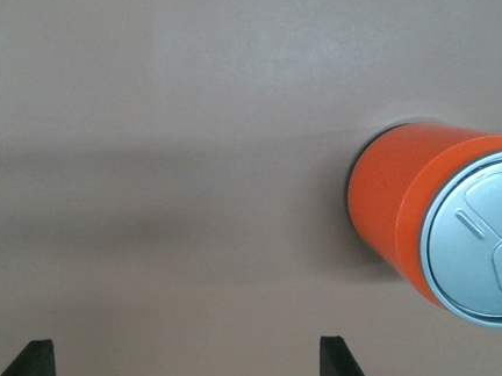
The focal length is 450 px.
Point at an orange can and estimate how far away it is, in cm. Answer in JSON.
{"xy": [474, 212], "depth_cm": 39.0}
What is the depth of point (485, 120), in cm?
57.3
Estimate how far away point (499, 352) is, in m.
0.64
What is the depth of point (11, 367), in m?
0.14
